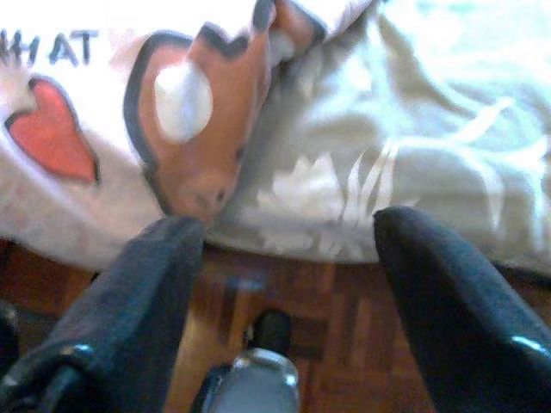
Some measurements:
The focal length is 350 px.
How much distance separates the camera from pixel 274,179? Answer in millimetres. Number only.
266

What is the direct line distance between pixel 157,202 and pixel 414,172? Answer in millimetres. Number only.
191

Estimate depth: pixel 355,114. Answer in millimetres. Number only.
250

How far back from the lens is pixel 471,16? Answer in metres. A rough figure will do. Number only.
0.26

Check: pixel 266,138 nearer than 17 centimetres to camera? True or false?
false

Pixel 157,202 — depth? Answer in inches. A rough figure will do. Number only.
10

